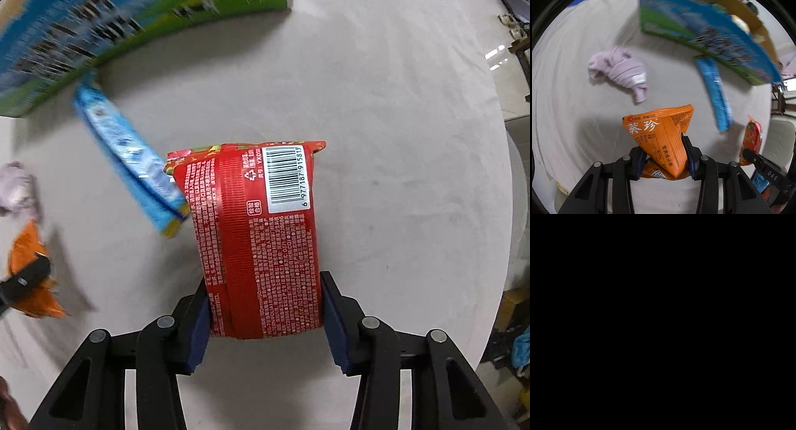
the red packet at (262, 238)/point (124, 77) farther from lens: Point (124, 77)
distance between the red packet at (262, 238) and point (128, 90): 0.137 meters
distance point (415, 56) to point (138, 112): 0.185 meters
sensor-to-point (128, 90) distance: 0.128 meters
camera depth of point (415, 56): 0.106 meters
point (141, 114) distance from viewpoint: 0.129 meters
point (138, 112) depth: 0.129 meters
lens-to-point (369, 77) distance: 0.113 meters
